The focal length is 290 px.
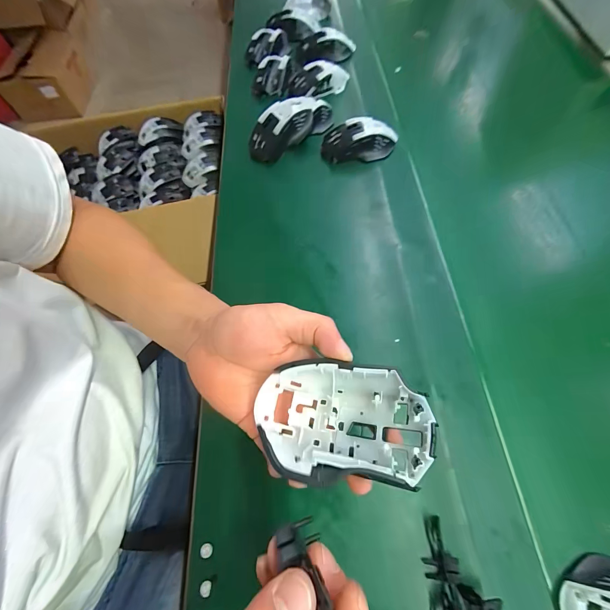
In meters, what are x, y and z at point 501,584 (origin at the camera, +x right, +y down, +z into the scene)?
(0.160, 0.228, 0.238)

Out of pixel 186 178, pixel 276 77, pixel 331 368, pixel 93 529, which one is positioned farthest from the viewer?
pixel 186 178

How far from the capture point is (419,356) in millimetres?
329

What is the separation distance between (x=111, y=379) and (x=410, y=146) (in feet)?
3.58

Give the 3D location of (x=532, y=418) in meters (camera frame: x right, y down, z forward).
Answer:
(0.534, 0.266, 0.688)

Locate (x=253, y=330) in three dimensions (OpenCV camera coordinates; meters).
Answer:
(-0.037, 0.018, 0.214)

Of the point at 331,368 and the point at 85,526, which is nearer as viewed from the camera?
the point at 331,368

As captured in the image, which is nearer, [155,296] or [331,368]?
[331,368]

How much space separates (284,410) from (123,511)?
0.709 ft

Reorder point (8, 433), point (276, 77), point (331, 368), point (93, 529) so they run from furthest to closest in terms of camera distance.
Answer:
point (276, 77) > point (93, 529) > point (8, 433) > point (331, 368)

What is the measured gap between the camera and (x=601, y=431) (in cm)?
61.8

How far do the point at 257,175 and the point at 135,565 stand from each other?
0.54 metres

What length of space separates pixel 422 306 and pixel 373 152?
25.8 cm

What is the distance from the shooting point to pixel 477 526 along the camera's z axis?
0.841ft

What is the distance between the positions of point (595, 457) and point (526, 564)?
57.1cm

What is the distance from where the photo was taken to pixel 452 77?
0.83 metres

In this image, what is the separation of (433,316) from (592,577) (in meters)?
0.24

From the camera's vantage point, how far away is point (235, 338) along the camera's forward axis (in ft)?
0.72

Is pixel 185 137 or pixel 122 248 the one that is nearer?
pixel 122 248

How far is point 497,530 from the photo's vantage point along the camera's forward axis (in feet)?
0.84

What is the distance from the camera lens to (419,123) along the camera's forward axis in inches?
37.49

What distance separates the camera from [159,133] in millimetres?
734

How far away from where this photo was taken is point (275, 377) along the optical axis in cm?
21.7
